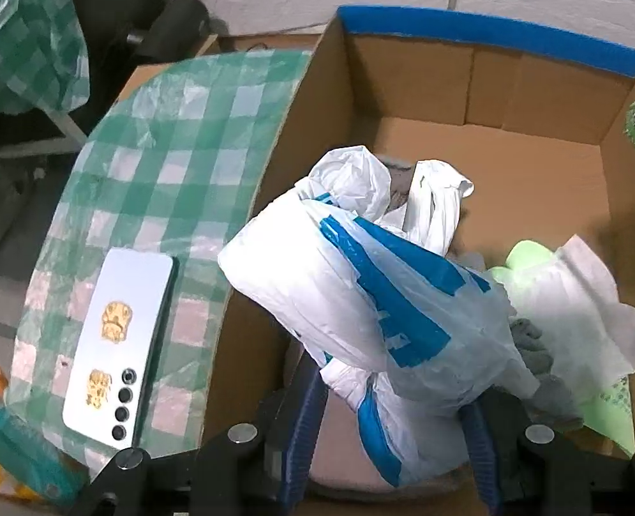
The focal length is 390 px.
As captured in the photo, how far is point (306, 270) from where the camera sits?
0.285 feet

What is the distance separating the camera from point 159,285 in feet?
0.97

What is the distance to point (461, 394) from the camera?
0.09 m

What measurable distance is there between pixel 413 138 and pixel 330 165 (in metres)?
0.23

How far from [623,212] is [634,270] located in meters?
0.05

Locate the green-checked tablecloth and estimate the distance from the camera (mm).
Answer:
[180, 147], 352 mm

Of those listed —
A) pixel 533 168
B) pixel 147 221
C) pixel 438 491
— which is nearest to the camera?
pixel 438 491

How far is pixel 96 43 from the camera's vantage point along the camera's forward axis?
0.68 meters

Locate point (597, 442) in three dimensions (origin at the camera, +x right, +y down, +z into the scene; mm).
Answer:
(170, 120, 180)

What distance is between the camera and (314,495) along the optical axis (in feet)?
0.66

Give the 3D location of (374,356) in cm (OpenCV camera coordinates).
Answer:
(1.3, 2.3, 8.8)

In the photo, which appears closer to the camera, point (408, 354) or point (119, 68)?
point (408, 354)

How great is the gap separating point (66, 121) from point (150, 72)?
261mm

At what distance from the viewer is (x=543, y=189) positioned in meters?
0.26

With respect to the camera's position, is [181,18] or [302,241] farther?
[181,18]

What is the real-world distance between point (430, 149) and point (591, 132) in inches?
5.54

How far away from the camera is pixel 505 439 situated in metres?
0.07

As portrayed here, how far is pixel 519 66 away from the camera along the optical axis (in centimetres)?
22.4
